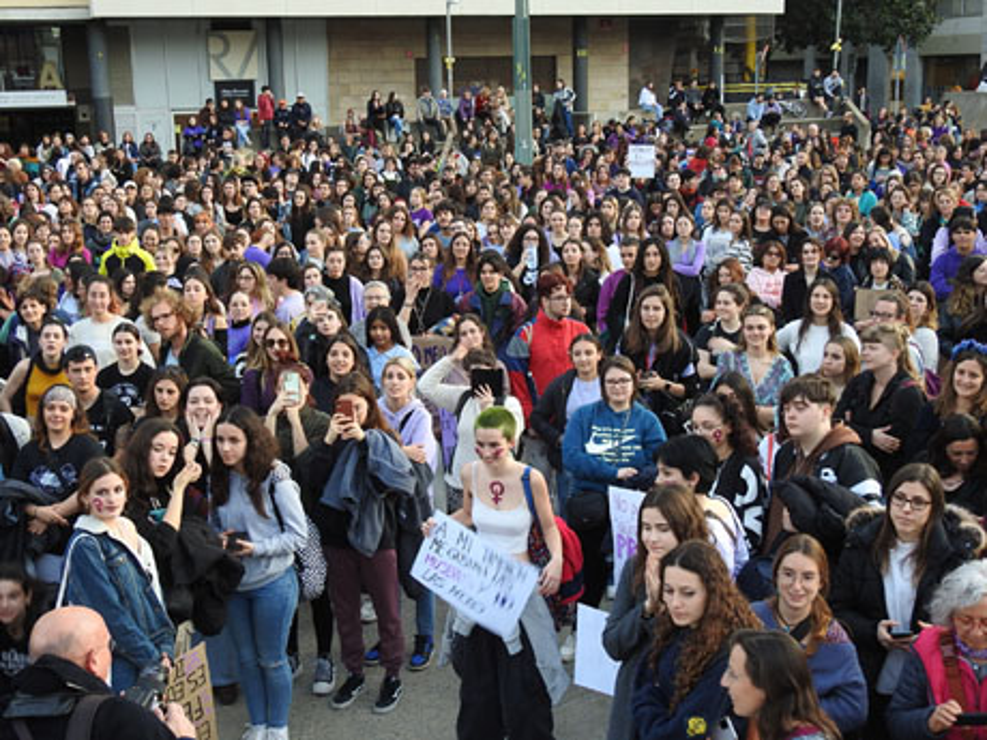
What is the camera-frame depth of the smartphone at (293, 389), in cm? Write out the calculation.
Edges: (291, 370), (292, 402)
Real size across the line of sight: about 14.9 cm
Size in the image = sqrt((292 - 291)^2 + (402 - 370)^2) = 32 px
Focal length: about 1340 px
Depth = focal length * real size / size in the image = 1340 * 14.9 / 32 = 623.9 cm
